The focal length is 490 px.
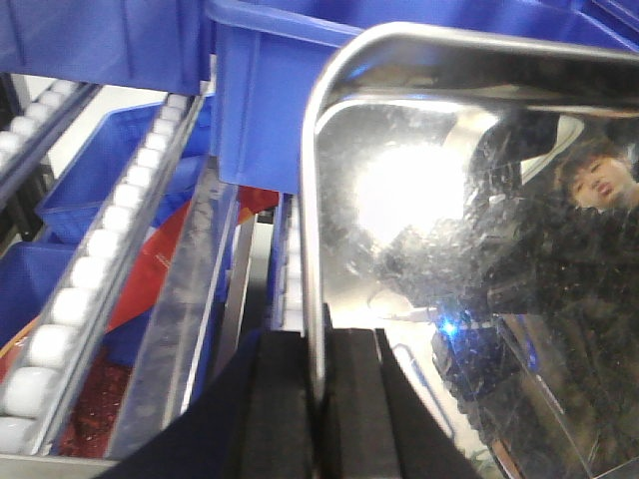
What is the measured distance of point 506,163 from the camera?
0.671ft

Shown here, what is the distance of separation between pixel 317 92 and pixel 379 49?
3.0cm

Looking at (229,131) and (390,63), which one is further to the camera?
(229,131)

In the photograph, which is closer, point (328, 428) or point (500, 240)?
point (328, 428)

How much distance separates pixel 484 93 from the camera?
0.629ft

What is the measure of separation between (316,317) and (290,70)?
31.4cm

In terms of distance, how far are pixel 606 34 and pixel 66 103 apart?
0.68 metres

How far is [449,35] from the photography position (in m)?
0.14

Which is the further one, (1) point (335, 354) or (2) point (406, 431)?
(1) point (335, 354)

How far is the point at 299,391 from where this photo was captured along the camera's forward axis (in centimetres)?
9.6

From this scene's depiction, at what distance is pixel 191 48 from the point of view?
66.2 cm

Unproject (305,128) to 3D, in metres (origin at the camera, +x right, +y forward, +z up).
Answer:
(0.001, 0.125, 0.022)

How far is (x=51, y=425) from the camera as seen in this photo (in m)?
0.30

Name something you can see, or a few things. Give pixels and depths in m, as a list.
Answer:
- silver tray (419, 190): 0.197 m

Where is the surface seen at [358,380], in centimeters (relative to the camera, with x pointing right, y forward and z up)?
(1.1, 9.6, -3.2)

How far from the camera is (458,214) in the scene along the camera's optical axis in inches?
7.97

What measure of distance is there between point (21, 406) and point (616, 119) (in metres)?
0.35

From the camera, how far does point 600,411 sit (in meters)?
0.21
